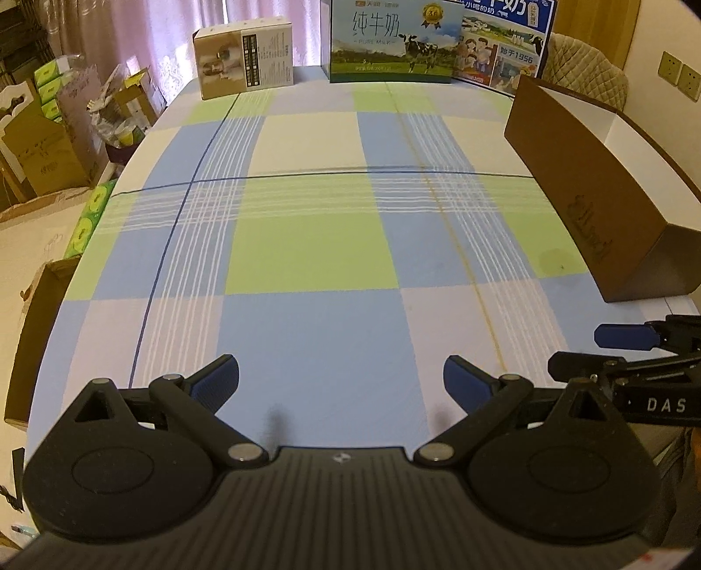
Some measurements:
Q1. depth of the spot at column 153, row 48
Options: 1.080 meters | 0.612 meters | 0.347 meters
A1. 1.080 meters

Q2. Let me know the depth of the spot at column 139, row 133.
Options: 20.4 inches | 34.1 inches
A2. 34.1 inches

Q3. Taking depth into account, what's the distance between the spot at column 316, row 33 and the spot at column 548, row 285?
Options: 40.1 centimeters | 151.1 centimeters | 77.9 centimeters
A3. 151.1 centimeters

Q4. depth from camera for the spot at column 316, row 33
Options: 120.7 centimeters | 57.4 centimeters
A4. 120.7 centimeters

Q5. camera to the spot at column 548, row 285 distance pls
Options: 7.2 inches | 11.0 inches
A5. 11.0 inches

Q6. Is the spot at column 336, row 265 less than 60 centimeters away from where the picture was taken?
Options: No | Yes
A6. Yes

